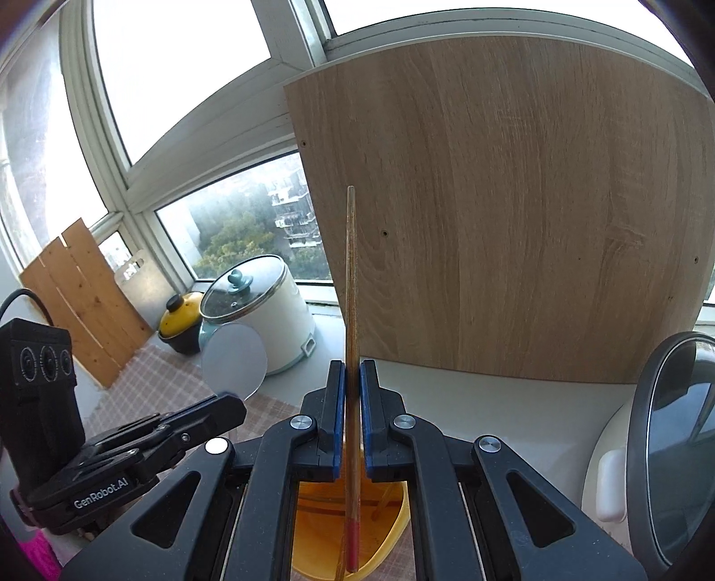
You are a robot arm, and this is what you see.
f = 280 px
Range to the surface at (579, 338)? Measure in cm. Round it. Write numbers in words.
Twenty-five centimetres.
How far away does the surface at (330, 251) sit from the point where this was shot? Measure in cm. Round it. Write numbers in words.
Thirty-six centimetres.
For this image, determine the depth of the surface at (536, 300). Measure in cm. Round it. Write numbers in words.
Twenty-six centimetres.
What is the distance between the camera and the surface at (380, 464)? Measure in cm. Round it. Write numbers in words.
Seven centimetres.
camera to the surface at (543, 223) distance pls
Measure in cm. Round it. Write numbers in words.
Twenty-two centimetres.
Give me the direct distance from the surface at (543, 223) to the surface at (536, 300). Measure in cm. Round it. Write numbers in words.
Nine centimetres.
